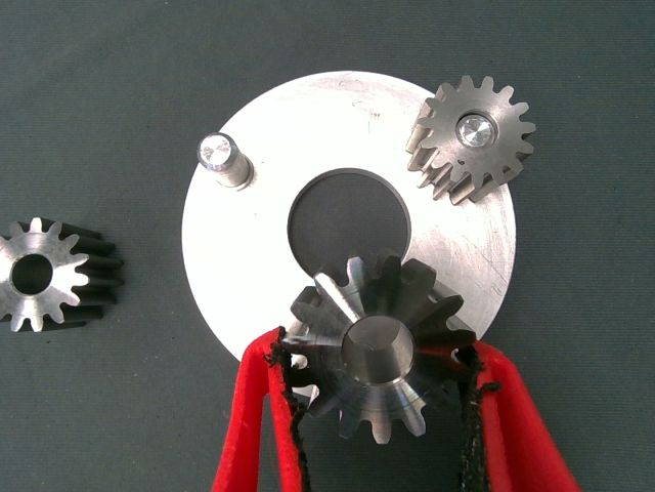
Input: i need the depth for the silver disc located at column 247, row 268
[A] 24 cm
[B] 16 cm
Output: [B] 16 cm
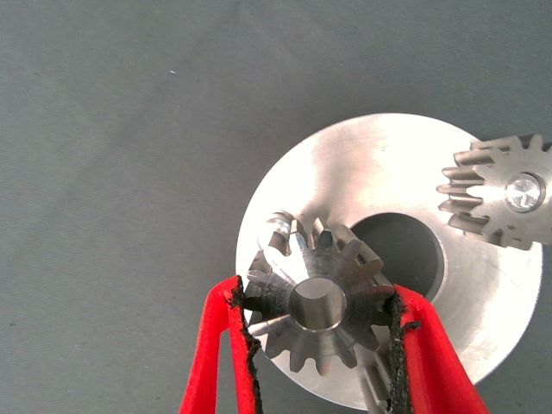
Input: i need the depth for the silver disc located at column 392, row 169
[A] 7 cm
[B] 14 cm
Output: [B] 14 cm
